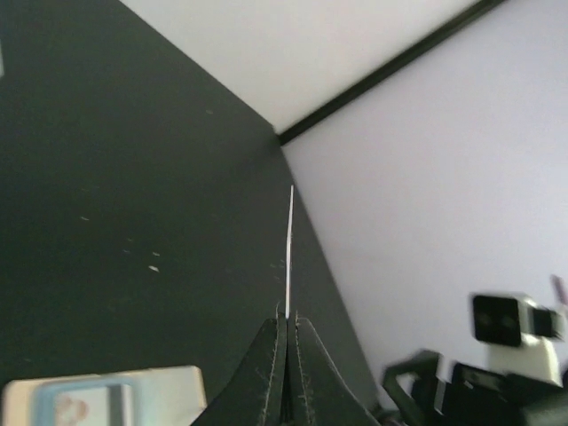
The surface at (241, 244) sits 51.2 cm from the camera.
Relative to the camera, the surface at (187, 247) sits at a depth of 40.6 cm.
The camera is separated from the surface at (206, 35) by 66.3 cm.
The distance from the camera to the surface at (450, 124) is 78.1 cm.
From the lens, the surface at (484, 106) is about 75.2 cm away.
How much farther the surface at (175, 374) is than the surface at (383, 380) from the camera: 3.9 cm.
